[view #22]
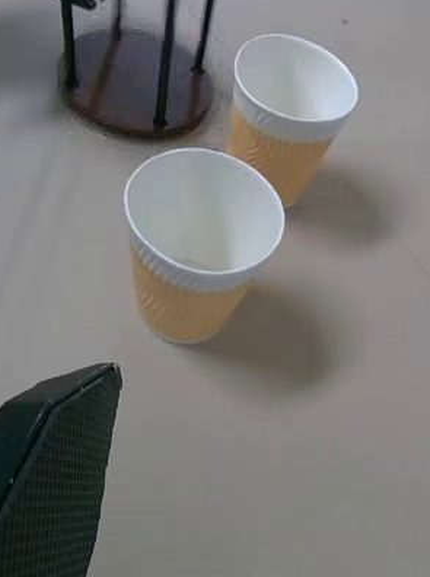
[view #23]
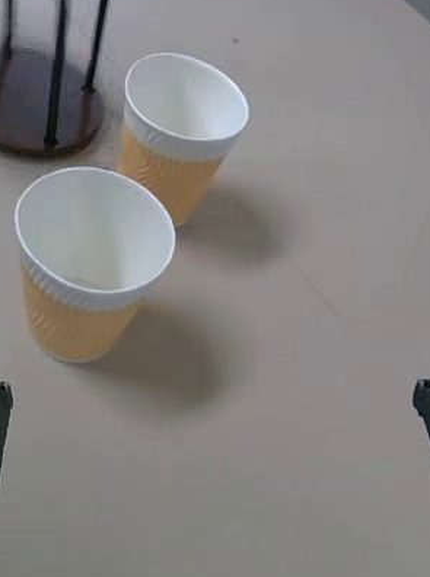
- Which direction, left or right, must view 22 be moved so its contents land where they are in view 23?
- left
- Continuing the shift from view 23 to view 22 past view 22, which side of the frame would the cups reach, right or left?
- right
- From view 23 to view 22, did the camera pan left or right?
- left
